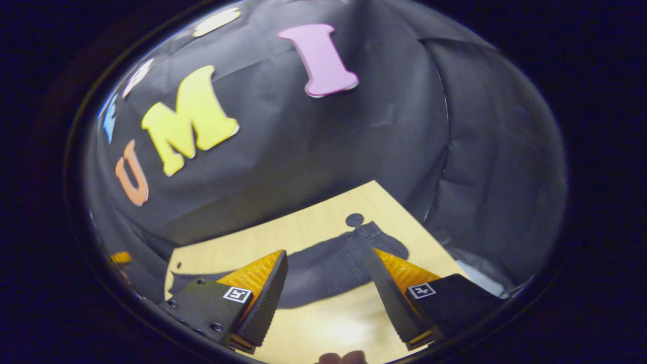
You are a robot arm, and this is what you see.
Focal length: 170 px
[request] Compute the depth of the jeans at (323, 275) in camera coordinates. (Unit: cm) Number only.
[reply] 32.0
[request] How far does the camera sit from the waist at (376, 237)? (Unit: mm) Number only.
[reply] 360
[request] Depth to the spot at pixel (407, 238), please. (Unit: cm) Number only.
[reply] 33.2
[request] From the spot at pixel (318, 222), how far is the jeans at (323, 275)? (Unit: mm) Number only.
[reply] 199
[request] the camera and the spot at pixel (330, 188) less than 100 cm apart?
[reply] yes
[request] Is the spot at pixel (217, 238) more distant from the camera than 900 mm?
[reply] no
